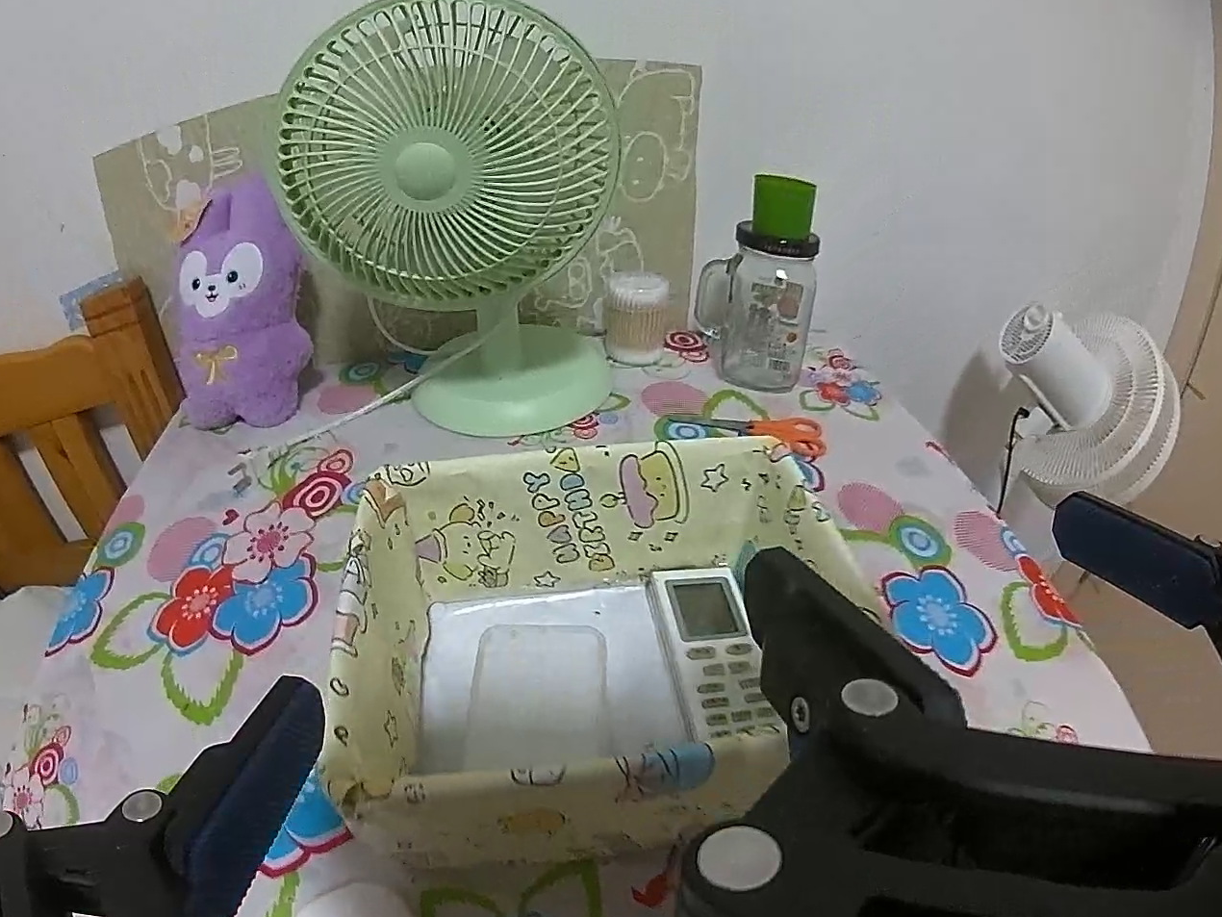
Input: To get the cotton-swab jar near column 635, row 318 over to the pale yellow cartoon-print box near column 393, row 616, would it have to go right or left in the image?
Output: Left.
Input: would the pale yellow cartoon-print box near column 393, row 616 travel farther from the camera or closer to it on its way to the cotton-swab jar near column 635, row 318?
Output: Farther.
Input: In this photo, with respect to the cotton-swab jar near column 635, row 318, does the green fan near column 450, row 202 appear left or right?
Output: Left.
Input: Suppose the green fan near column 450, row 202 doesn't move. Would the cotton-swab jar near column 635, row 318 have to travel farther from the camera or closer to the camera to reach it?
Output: Closer.
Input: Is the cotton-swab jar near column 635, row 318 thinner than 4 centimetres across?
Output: No.
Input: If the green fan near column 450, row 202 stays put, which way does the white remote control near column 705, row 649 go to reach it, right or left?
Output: Left.
